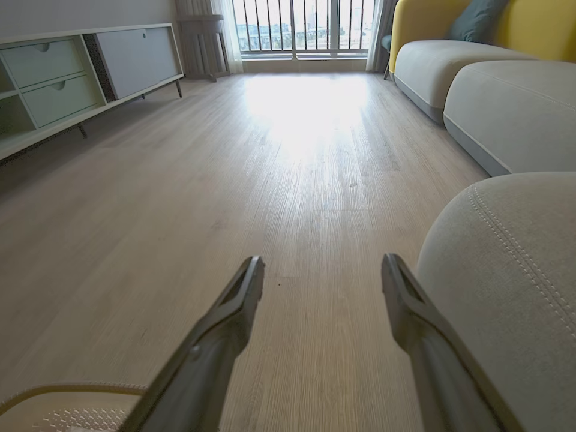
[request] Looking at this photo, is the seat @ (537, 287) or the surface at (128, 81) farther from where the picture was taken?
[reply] Farther: the surface at (128, 81)
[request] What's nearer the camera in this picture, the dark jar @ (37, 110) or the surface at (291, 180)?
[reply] I can't answer that: there isn't a dark jar in the photo.
